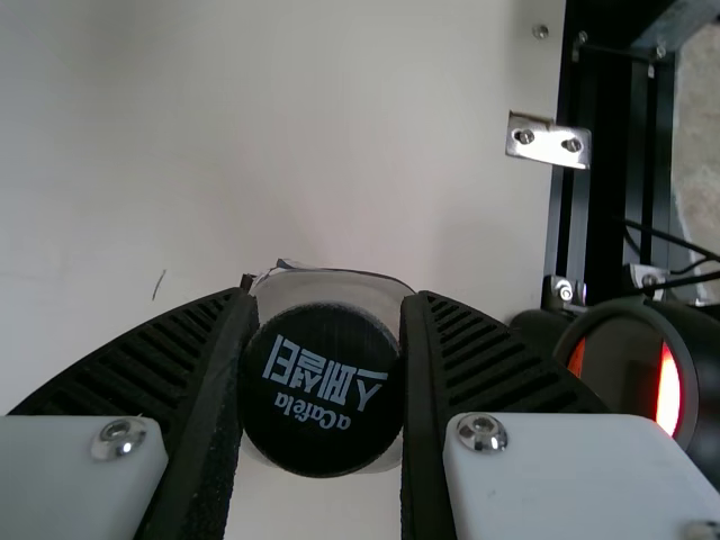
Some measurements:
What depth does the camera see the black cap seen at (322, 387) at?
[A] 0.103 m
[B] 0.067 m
[A]
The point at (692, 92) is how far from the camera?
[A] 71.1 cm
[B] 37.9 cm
[B]
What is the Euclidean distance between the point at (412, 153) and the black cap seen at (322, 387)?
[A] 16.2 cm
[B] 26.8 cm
[B]
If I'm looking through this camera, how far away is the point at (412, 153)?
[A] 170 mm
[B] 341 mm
[B]
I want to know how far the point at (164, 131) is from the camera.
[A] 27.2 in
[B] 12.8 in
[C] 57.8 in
[B]
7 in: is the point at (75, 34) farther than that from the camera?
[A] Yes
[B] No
[A]
